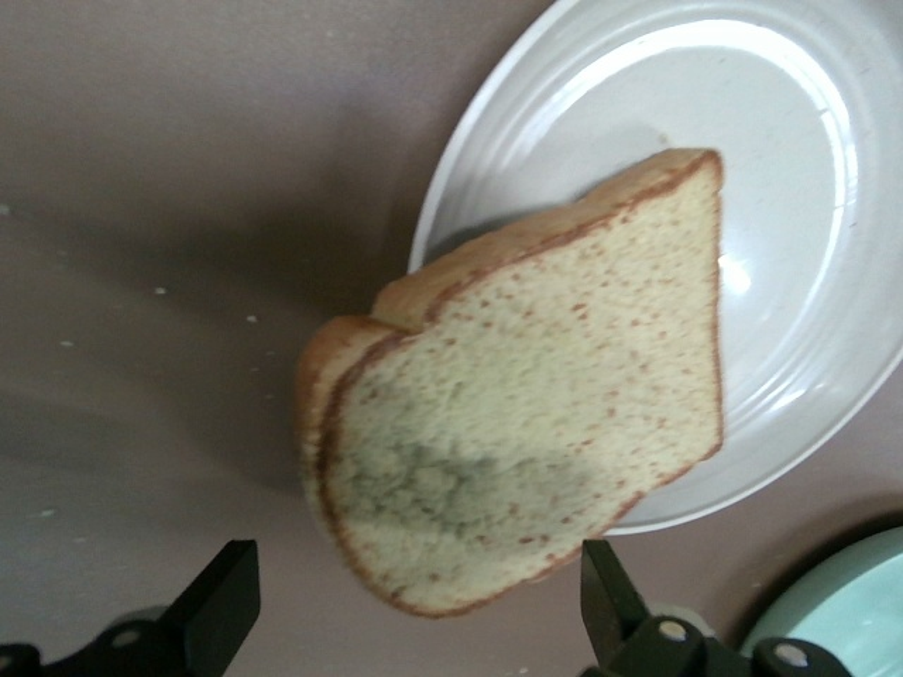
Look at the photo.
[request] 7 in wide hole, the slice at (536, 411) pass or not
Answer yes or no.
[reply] yes
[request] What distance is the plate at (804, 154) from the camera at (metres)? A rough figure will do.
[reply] About 0.18 m from the camera.
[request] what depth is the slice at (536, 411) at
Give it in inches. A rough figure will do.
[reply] Somewhere near 6 in.
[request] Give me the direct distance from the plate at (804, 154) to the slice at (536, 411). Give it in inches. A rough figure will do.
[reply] roughly 5 in
